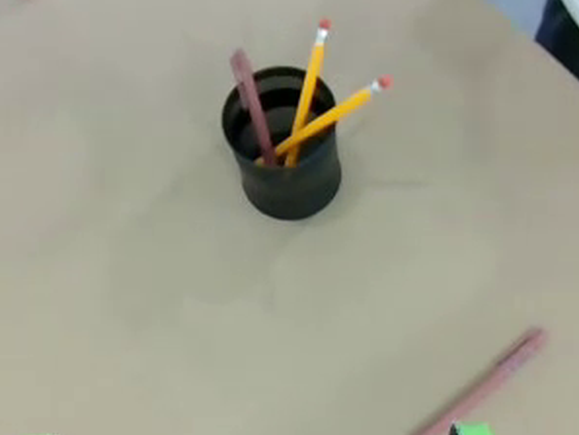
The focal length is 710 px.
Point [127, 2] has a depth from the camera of 68 cm.
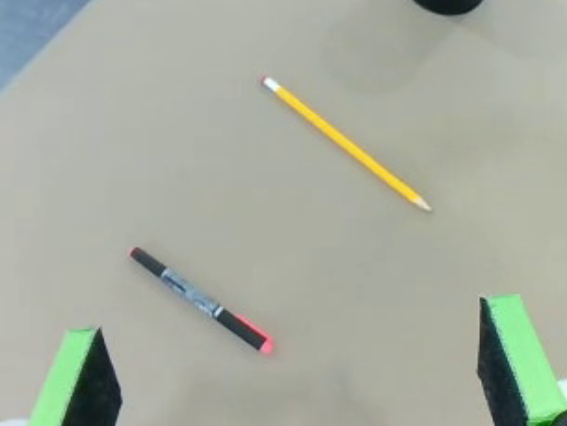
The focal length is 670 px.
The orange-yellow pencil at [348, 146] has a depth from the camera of 56 cm.
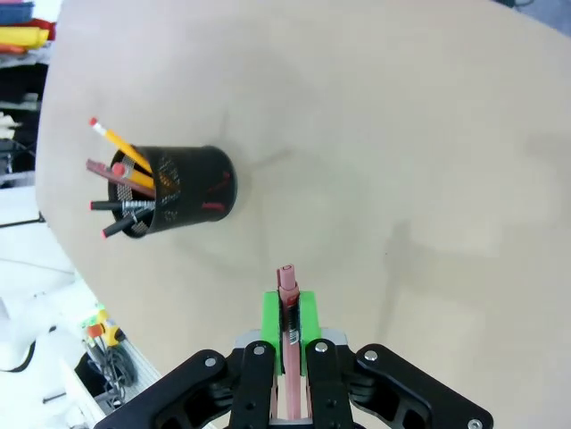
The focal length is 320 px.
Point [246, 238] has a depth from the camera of 32 cm.
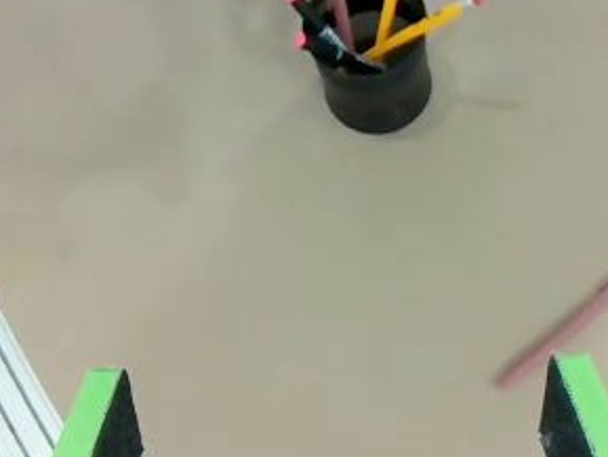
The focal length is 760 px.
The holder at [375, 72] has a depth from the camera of 48 cm.
